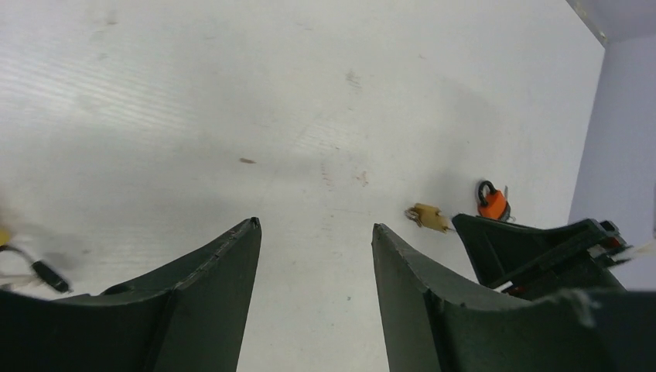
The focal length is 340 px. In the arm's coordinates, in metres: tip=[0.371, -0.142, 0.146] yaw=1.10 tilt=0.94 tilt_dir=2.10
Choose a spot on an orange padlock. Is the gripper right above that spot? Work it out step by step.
Orange padlock: pixel (492, 203)
Where the gripper would land: (215, 192)
Error right in the image ≈ 0.377 m
Error up in the image ≈ -0.044 m
Image right, in the arm's axes = (cos(yaw), sin(yaw)) = (cos(1.10), sin(1.10)) = (0.454, 0.891)
Image up, in the arm's axes = (-sin(yaw), cos(yaw)) = (-0.891, 0.454)
Move = error right × image right + error up × image up = 0.377 × (0.454, 0.891) + (-0.044) × (-0.891, 0.454) = (0.210, 0.316) m
New position = tip + move = (0.371, -0.142) + (0.210, 0.316) = (0.581, 0.174) m
Length of the move = √(0.210² + 0.316²) = 0.379 m
Lined up (within 0.02 m)? 0.379 ≥ 0.02, so no
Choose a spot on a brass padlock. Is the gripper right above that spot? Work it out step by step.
Brass padlock: pixel (430, 217)
Where the gripper would land: (215, 192)
Error right in the image ≈ 0.235 m
Error up in the image ≈ -0.045 m
Image right, in the arm's axes = (cos(yaw), sin(yaw)) = (cos(1.10), sin(1.10)) = (0.454, 0.891)
Image up, in the arm's axes = (-sin(yaw), cos(yaw)) = (-0.891, 0.454)
Move = error right × image right + error up × image up = 0.235 × (0.454, 0.891) + (-0.045) × (-0.891, 0.454) = (0.147, 0.189) m
New position = tip + move = (0.371, -0.142) + (0.147, 0.189) = (0.518, 0.047) m
Length of the move = √(0.147² + 0.189²) = 0.239 m
Lined up (within 0.02 m)? 0.239 ≥ 0.02, so no
